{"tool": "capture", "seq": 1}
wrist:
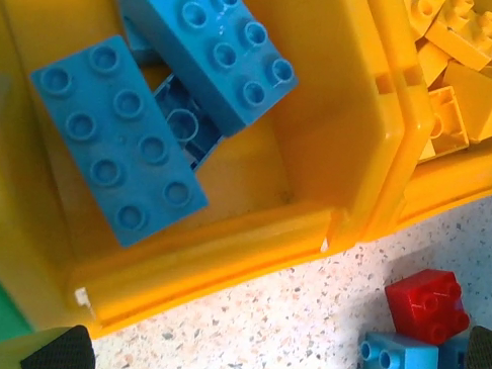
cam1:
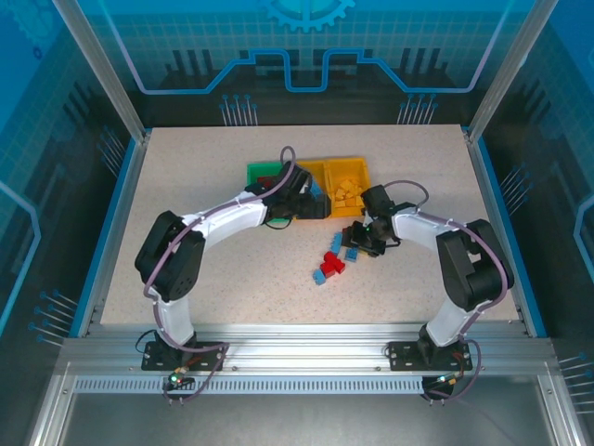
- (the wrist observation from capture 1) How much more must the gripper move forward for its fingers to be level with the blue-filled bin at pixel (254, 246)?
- 0.054 m
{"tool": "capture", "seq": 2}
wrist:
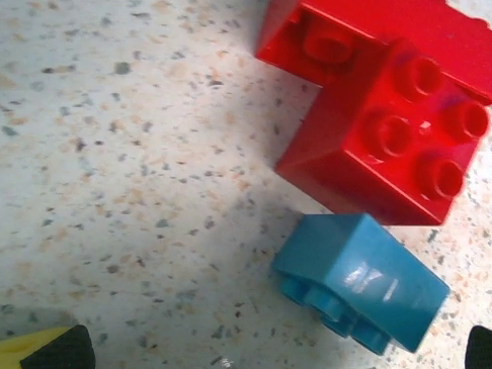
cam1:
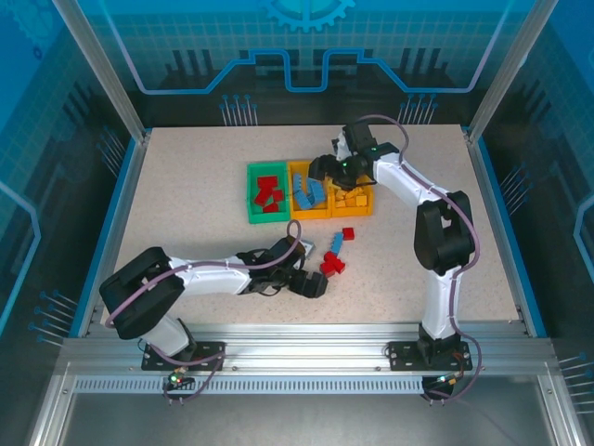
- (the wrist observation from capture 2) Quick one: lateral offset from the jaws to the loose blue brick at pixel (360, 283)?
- Right by 0.018 m
